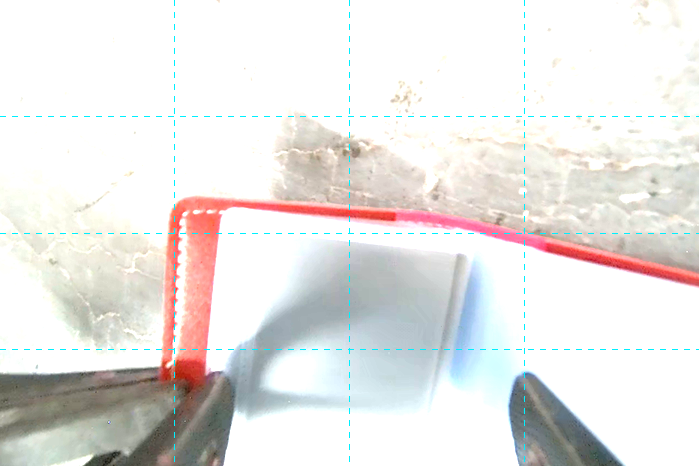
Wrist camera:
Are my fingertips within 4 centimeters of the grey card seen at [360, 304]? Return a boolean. true
